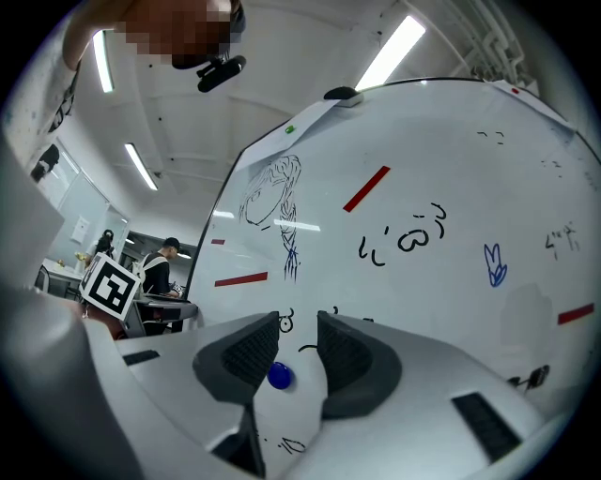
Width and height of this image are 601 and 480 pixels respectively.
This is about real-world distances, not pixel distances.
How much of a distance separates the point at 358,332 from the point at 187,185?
15.397 feet

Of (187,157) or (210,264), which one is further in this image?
(187,157)

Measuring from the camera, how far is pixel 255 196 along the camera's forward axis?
0.900 ft

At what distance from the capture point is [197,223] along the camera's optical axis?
3.485 meters

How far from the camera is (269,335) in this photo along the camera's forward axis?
0.089 metres

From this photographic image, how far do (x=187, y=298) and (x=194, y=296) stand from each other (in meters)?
0.048

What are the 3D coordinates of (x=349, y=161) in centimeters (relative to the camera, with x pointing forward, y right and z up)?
(18.4, 7.1, 11.6)

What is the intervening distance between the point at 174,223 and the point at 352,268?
479.8 cm

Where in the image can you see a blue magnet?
(279,377)

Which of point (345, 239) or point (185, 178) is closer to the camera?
point (345, 239)

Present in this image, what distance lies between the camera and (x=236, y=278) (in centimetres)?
20.5

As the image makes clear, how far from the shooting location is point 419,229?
0.108 metres

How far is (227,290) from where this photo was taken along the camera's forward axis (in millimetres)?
205

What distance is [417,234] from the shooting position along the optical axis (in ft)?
0.353

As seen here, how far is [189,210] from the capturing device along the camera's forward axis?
339.9 cm

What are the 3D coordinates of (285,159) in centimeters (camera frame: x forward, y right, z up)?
(27.9, -3.4, 17.5)

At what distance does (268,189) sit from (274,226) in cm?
9.7

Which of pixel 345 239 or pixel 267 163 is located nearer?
pixel 345 239
